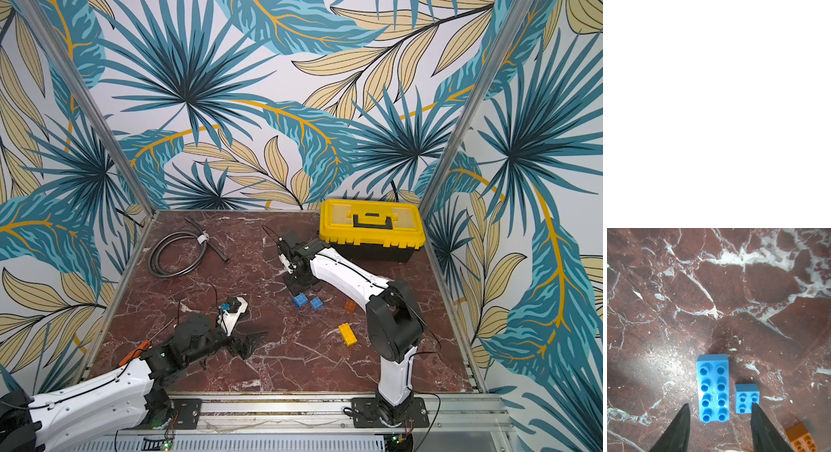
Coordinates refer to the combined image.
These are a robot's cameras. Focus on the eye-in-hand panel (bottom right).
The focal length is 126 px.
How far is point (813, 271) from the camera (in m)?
0.163
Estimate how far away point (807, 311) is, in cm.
17.3
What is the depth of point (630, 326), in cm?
17.1
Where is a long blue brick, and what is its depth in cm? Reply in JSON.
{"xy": [713, 388], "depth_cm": 12.6}
